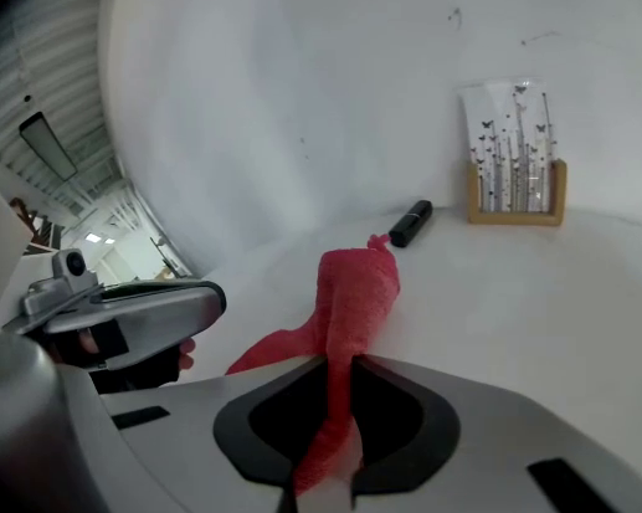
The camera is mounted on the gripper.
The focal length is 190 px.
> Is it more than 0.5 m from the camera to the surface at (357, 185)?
nope
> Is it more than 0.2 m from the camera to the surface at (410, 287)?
nope
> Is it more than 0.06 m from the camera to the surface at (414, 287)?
yep
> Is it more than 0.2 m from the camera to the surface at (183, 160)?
yep
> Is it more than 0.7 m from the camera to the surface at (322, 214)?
nope
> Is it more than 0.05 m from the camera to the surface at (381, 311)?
yep
